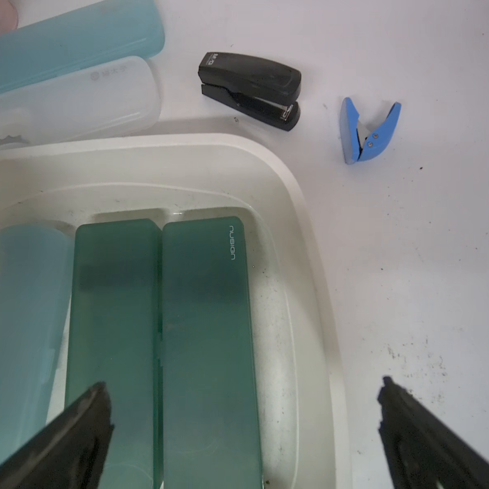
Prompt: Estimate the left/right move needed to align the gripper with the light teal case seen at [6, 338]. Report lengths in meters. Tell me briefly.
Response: About 0.196 m left.

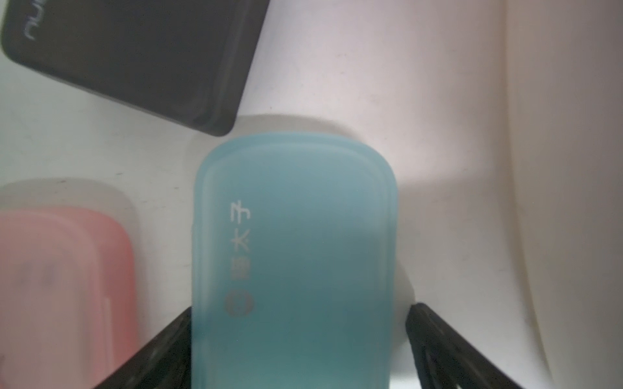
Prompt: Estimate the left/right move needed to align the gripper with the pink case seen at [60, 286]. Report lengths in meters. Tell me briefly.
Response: About 0.096 m left.

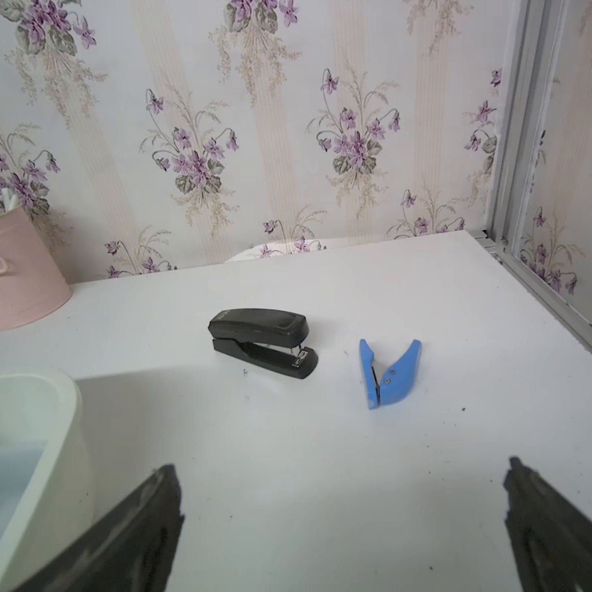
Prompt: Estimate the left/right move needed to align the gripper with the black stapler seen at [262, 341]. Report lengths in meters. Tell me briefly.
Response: About 0.064 m left.

